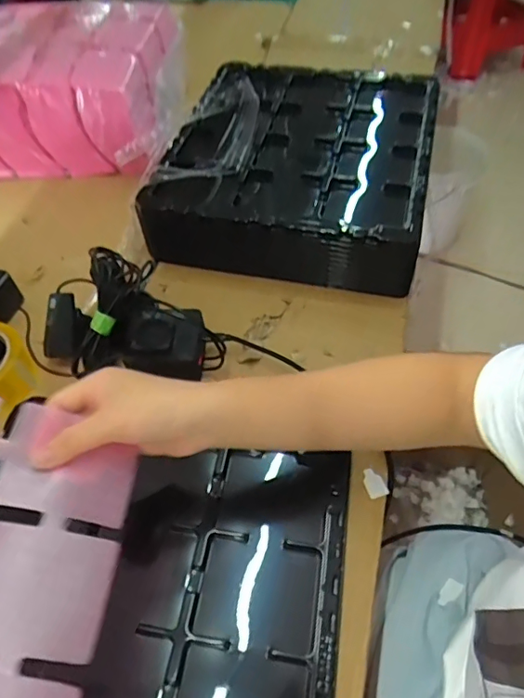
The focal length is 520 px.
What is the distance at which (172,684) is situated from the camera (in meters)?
0.38

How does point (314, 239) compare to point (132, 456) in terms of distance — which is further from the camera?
point (314, 239)

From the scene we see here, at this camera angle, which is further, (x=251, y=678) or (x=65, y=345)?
(x=65, y=345)

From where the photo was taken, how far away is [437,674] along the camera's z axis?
1.512 feet

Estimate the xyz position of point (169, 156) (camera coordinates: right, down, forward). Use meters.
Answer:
(-0.135, -0.281, 0.755)

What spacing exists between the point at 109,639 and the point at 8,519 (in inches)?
8.93

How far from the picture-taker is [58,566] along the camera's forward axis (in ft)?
1.09

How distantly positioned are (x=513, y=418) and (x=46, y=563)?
0.32 metres

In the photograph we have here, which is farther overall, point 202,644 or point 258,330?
point 258,330

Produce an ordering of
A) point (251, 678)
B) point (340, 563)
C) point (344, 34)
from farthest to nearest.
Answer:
point (344, 34), point (340, 563), point (251, 678)

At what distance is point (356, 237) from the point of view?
582 millimetres

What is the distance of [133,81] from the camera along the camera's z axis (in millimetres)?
827

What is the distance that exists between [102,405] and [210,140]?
1.803 feet

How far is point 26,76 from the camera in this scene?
0.79 metres

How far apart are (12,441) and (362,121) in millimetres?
679

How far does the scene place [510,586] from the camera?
1.141 feet

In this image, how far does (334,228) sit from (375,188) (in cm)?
12.3

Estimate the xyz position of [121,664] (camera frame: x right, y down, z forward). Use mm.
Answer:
(-131, 293, 480)

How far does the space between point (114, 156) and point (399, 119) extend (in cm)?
45.1

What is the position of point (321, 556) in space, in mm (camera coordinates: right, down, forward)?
(50, 172, 429)

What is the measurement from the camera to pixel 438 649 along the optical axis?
0.47 meters

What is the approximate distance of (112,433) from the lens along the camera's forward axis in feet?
1.20

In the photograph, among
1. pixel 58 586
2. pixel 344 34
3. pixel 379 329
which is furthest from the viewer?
pixel 344 34
